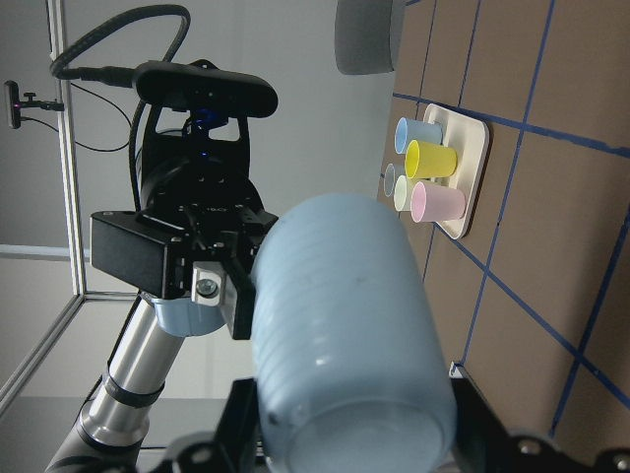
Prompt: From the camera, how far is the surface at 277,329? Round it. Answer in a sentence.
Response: It's 14 centimetres away.

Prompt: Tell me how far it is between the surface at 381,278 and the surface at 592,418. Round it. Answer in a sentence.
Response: It comes to 52 centimetres.

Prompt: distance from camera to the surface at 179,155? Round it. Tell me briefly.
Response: 29 centimetres, roughly.

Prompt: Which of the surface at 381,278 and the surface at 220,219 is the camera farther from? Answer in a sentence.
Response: The surface at 220,219 is further away.

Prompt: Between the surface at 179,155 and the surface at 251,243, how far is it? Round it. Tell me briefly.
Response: Approximately 10 centimetres.

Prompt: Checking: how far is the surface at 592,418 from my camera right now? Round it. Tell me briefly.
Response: 52 centimetres, roughly.

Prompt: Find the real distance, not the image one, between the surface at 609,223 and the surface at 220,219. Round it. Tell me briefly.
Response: 47 centimetres

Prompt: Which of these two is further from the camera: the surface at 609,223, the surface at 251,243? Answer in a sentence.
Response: The more distant is the surface at 609,223.

